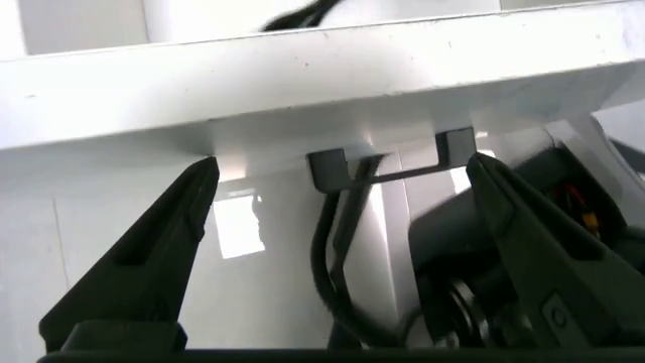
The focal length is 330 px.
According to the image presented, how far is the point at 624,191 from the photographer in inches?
14.85

